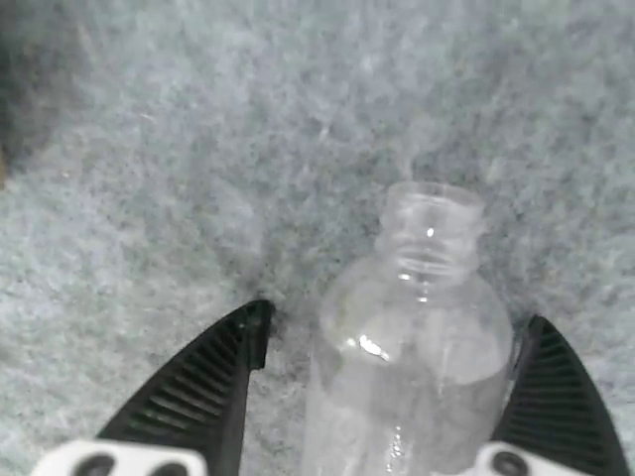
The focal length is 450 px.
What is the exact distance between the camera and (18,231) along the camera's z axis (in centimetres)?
11.1

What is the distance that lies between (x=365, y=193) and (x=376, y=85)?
24mm

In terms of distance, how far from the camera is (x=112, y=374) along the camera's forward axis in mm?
128

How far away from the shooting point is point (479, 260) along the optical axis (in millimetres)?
108

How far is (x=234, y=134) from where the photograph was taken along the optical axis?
0.100 metres

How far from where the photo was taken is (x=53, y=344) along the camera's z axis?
0.124 metres

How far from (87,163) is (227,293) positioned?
0.147 feet

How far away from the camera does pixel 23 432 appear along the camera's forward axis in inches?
5.40

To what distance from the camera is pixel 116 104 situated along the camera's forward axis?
9.8 cm

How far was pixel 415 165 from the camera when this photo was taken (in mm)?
102

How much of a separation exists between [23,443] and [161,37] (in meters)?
0.129

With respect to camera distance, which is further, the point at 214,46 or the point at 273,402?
the point at 273,402

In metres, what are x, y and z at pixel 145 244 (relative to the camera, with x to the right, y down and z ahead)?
(-0.041, 0.002, 0.111)

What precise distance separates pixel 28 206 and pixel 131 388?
0.057 m

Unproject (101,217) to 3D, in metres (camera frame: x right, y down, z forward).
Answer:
(-0.051, -0.004, 0.109)

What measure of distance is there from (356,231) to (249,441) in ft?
0.247

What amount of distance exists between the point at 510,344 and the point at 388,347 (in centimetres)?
3.0

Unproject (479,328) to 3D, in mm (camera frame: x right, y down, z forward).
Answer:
(39, 22, 106)

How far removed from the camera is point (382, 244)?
10.4cm
